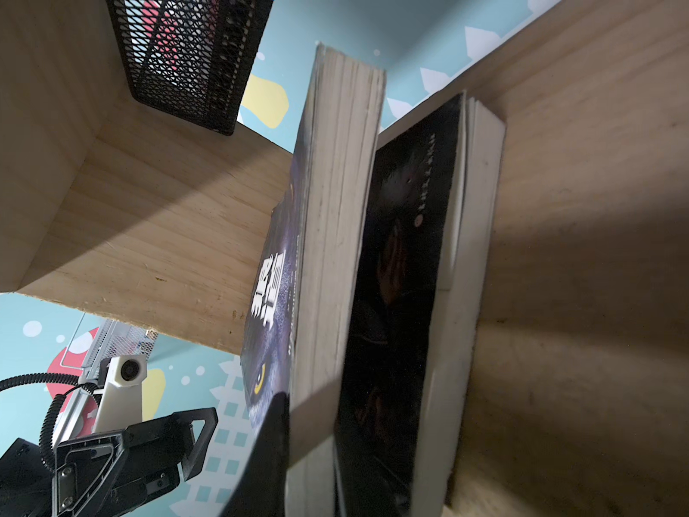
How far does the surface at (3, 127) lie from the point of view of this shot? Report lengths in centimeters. Approximately 12 centimeters
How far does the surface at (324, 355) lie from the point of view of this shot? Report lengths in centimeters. Approximately 8 centimeters
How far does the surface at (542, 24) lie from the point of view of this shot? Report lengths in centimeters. Approximately 14 centimeters
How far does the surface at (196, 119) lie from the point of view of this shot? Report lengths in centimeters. Approximately 24 centimeters
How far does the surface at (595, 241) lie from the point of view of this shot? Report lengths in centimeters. Approximately 9 centimeters
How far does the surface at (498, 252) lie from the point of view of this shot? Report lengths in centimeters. Approximately 12 centimeters
